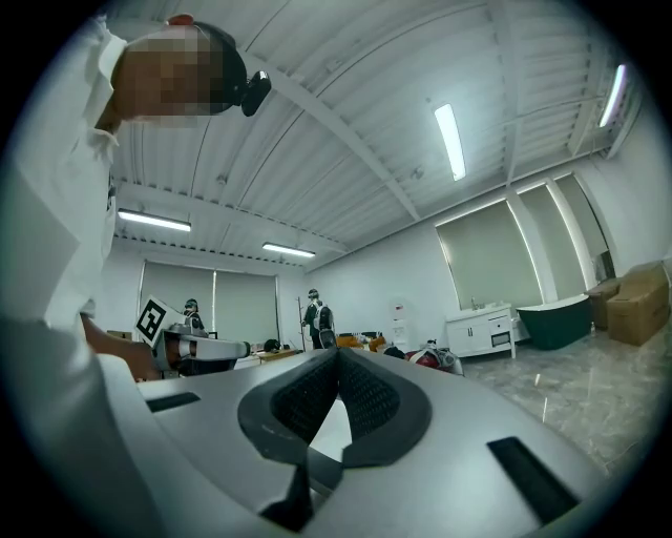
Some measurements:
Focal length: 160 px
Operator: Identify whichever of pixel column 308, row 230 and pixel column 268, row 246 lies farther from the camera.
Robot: Pixel column 308, row 230
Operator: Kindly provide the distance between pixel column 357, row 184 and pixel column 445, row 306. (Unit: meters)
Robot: 2.66 metres
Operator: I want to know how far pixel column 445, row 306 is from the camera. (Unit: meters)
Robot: 2.64 metres
